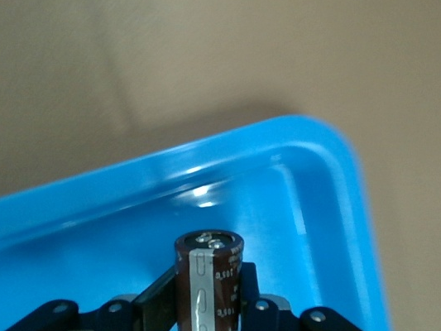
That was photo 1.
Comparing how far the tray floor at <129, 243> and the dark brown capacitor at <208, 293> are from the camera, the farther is the tray floor.
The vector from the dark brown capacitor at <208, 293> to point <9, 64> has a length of 131 millimeters.
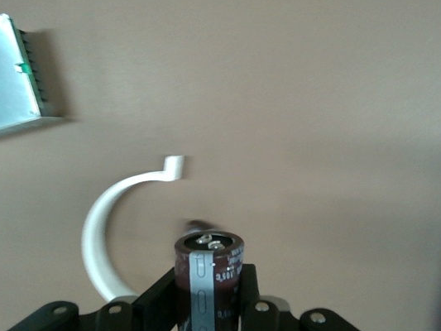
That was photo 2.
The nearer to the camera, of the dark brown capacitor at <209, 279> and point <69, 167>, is the dark brown capacitor at <209, 279>.
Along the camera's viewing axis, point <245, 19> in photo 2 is 313 millimeters out.
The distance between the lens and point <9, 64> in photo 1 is 144 millimeters.
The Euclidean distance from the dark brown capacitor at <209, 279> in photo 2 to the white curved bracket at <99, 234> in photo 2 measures 262 millimeters.
